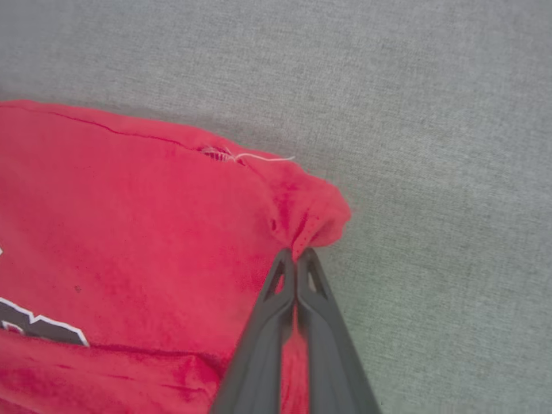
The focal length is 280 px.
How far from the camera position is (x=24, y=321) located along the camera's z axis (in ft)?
0.57

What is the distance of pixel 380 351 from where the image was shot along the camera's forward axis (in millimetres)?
156

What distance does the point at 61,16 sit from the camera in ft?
0.71

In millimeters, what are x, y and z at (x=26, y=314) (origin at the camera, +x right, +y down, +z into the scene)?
(-155, 67, 175)

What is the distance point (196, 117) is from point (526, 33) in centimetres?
22.4

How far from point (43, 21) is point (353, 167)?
0.27 metres

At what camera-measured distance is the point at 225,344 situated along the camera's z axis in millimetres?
155

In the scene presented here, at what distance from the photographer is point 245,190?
0.517 feet

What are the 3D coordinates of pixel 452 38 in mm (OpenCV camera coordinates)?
(115, -110, 174)

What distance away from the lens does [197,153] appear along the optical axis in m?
0.17

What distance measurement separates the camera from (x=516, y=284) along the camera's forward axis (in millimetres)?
150

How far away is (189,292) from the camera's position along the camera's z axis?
0.16m

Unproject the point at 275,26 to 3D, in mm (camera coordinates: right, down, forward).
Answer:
(0, -122, 189)

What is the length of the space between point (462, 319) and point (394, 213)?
0.229 ft

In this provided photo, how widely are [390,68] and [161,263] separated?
184 mm

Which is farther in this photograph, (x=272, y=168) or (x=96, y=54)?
(x=96, y=54)

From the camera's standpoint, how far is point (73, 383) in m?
0.17

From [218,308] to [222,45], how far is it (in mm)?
170

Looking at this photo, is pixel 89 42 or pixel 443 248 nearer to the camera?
pixel 443 248

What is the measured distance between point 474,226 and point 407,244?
40mm
